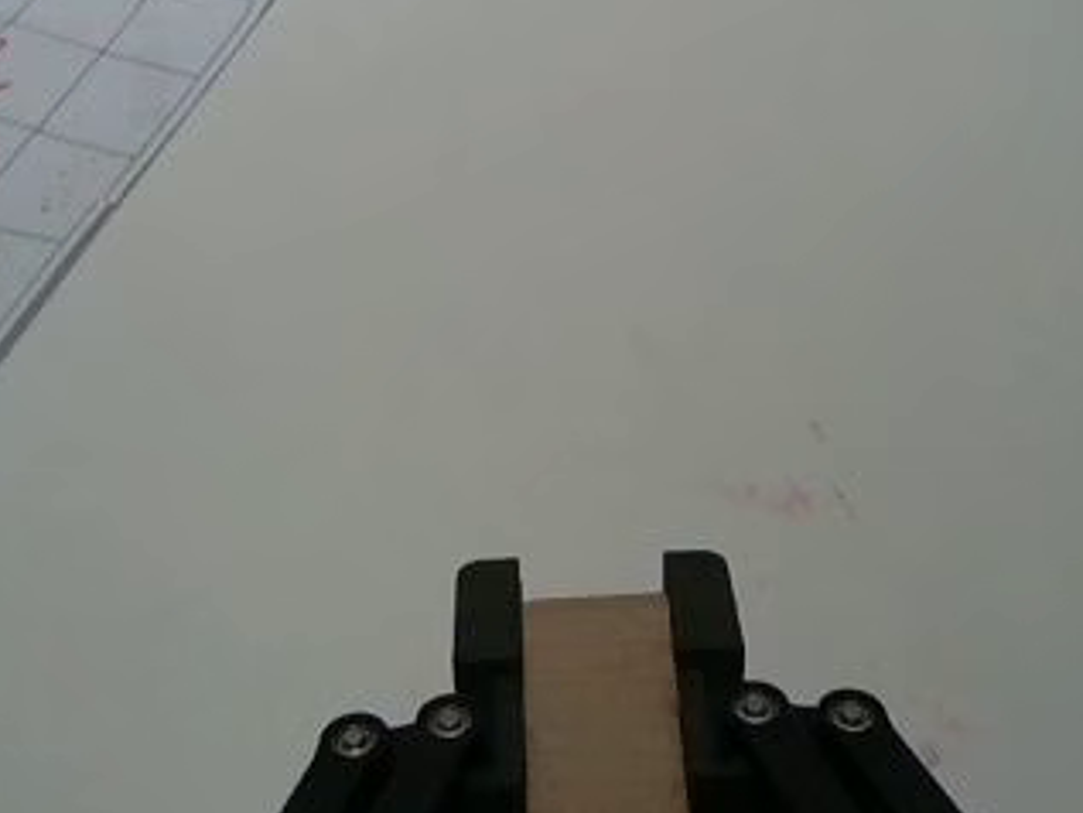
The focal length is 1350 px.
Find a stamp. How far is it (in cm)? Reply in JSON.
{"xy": [602, 732], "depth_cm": 14.7}
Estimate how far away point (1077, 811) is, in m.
0.229
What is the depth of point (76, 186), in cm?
29.4
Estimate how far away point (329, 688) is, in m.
0.233
